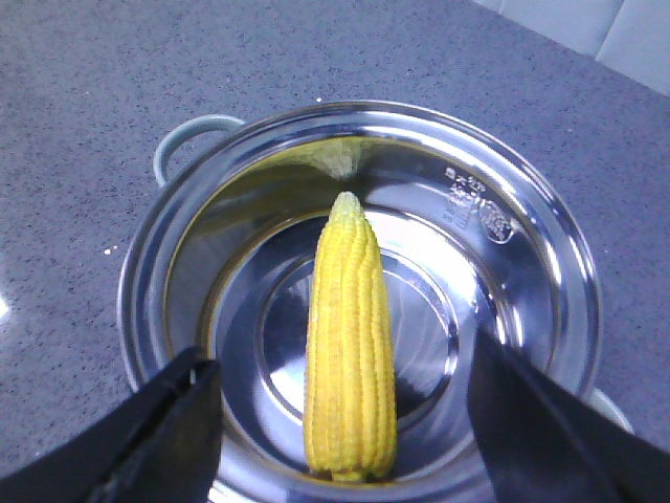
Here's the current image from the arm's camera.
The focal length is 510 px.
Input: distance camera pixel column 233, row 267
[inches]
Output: 13.5 inches
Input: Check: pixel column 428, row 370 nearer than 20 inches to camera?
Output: Yes
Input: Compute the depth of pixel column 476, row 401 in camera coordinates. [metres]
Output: 0.111 metres
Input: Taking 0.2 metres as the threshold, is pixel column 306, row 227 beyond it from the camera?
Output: Yes
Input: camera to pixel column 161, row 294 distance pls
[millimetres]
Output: 268 millimetres
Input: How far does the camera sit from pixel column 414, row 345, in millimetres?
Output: 325 millimetres
